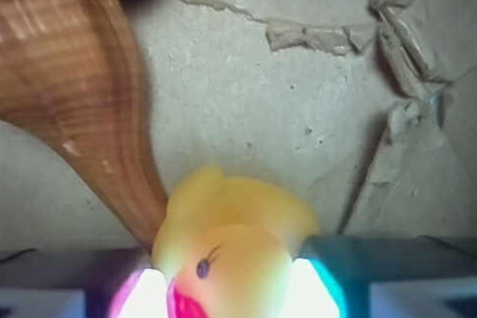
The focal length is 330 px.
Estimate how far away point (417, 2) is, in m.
0.071
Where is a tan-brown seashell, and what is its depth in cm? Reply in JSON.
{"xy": [40, 49], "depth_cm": 5.1}
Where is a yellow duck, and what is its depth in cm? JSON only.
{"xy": [231, 235], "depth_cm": 6.4}
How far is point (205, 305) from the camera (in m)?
0.063
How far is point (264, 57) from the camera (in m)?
0.074
